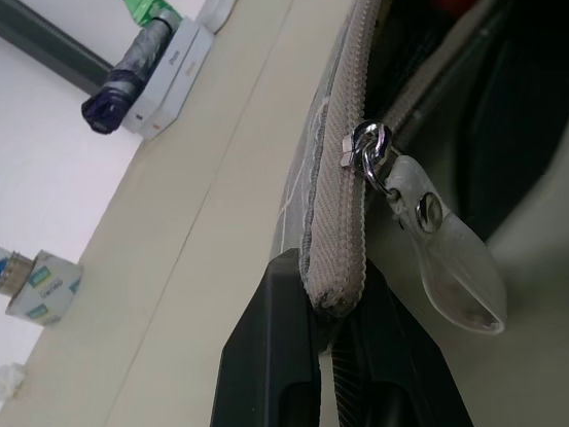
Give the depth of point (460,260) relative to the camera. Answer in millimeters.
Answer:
82 mm
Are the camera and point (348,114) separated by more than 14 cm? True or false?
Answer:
False
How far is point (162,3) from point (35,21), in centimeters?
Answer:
32.6 cm
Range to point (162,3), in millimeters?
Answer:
630 mm
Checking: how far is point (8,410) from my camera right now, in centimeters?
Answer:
48.2 cm
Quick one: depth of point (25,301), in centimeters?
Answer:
48.3 cm
